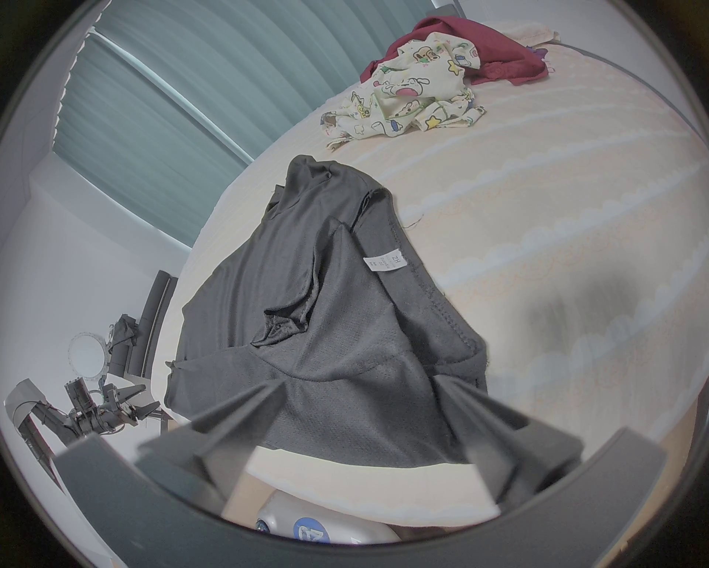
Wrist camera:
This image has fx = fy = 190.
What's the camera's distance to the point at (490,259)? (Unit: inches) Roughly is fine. 4 inches
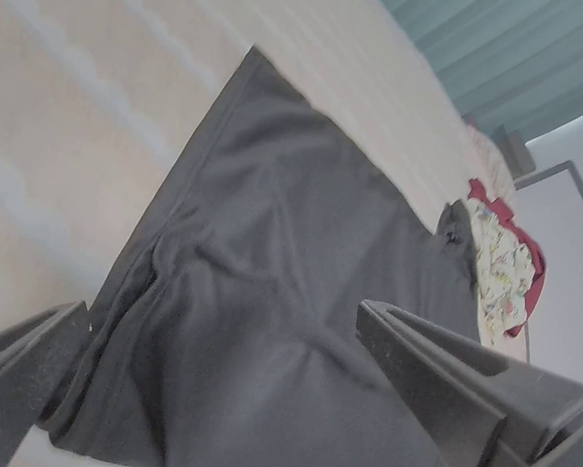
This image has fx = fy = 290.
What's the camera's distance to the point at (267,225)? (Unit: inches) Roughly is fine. 8 inches
